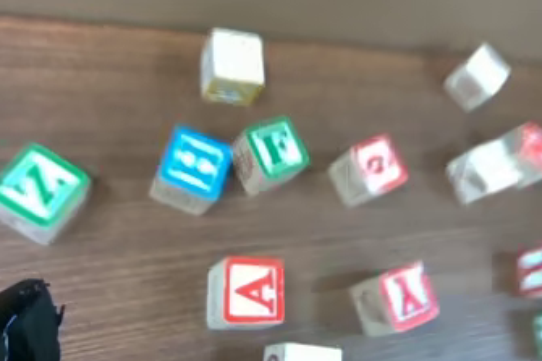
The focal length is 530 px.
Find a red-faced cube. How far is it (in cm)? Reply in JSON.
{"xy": [395, 300], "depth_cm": 28.0}
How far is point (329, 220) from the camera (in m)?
0.320
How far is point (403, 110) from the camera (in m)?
0.386
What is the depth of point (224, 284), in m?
0.247
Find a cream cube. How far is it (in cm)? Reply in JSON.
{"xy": [474, 81], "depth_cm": 38.8}
